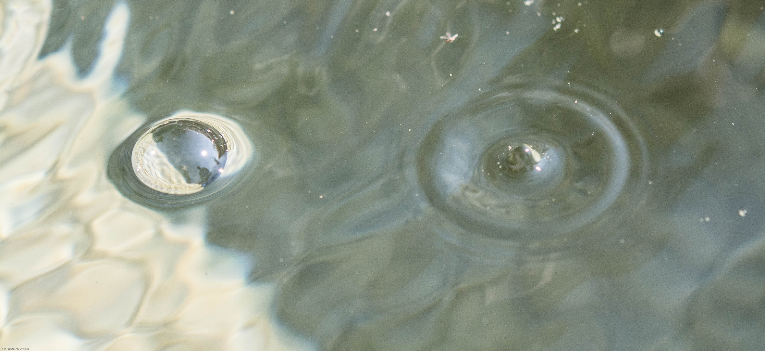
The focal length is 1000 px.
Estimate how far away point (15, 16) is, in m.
0.21
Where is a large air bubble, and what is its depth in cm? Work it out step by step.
Position in the image: (180, 159)
Opposite edges: (110, 176), (251, 142)
Span in pixels = √((251 − 110)² + (176 − 142)²) = 145 px
Actual span ≈ 2.8 cm
Distance = focal length × actual span ÷ span in pixels = 1000 × 2.8 ÷ 145 = 19.3 cm
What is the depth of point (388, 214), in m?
0.19
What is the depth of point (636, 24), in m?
0.20
